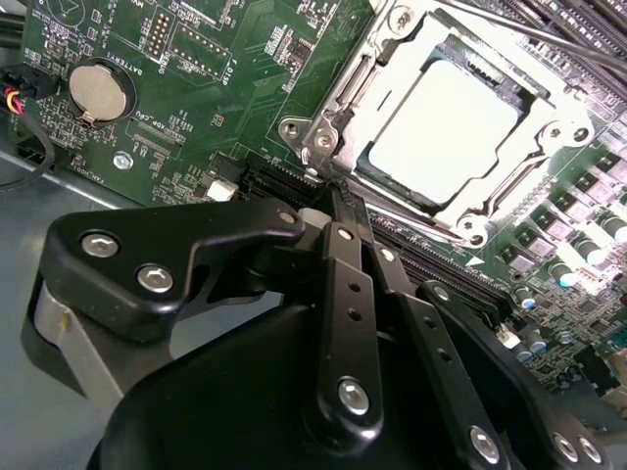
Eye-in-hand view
How far away does the green motherboard at x=245, y=59 sit from the point where this was shot? Tell me briefly.
Estimated at 13.7 centimetres.

Find the depth of the metal-framed socket at x=323, y=138. Answer in a sentence.
It's about 14.5 centimetres away.

So how far away from us is the point at x=140, y=249 in this picture? Tell me briefly.
Roughly 7.8 centimetres from the viewpoint.

Which is at a greater distance from the camera, the point at x=86, y=171 or the point at x=492, y=133? Answer in a sentence.
The point at x=86, y=171 is the farther one.

Can you estimate how far the point at x=48, y=271 is from the cpu at x=442, y=129? Tell me briefly.
Roughly 12.6 centimetres in a straight line.

